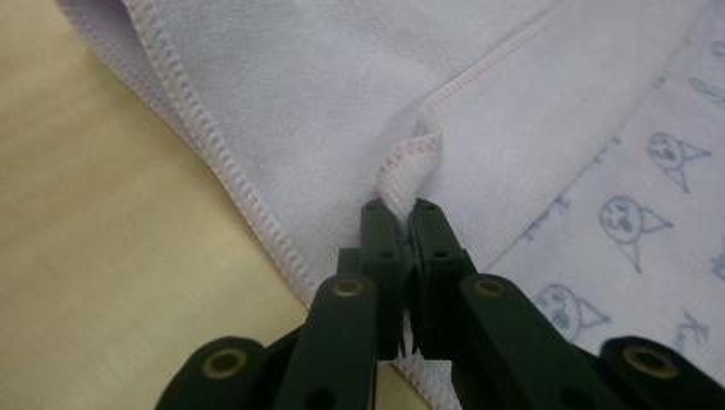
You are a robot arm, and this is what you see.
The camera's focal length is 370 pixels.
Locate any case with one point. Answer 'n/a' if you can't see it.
n/a
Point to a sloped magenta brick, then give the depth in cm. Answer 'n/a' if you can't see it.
n/a
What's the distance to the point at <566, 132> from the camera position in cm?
About 16.7 cm from the camera.
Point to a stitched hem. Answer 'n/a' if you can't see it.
<407, 166>
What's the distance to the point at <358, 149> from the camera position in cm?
Approximately 12.6 cm.
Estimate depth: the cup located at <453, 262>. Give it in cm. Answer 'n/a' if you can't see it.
n/a
